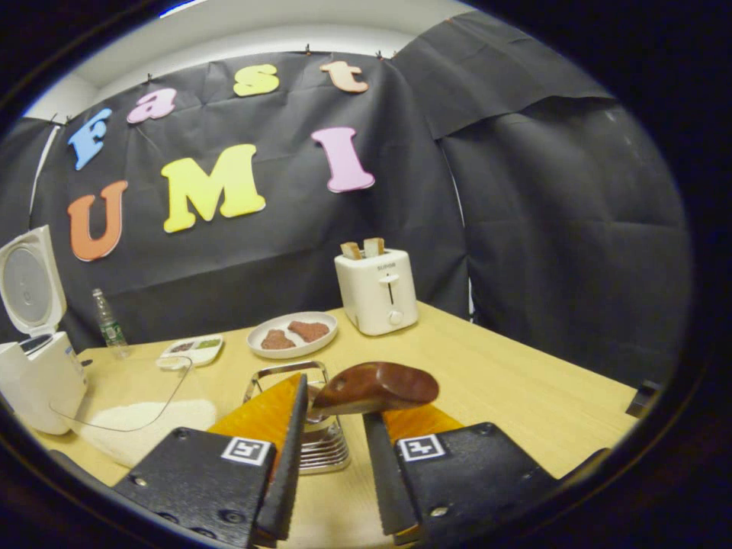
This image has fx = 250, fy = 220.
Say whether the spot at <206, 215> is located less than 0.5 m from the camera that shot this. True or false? false
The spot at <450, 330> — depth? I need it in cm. 44.0 cm
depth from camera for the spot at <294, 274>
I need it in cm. 74.8 cm
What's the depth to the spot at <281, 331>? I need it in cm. 53.4 cm
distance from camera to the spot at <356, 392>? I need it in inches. 3.6 in
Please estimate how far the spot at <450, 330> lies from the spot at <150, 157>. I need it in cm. 111.9 cm
